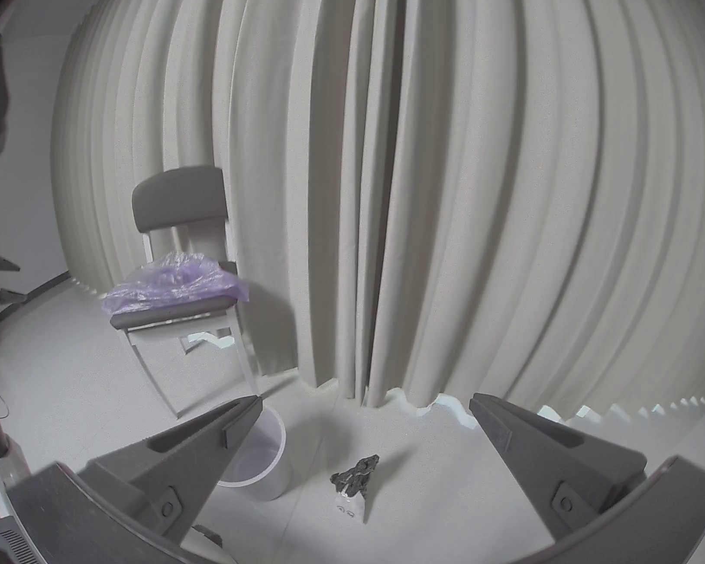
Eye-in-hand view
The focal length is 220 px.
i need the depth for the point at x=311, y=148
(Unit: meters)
0.458 m
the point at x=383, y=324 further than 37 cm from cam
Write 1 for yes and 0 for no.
1
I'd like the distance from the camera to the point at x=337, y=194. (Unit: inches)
21.3 in
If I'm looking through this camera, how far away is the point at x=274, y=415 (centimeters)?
46.9 cm
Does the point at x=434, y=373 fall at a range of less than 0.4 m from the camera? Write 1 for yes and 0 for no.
0
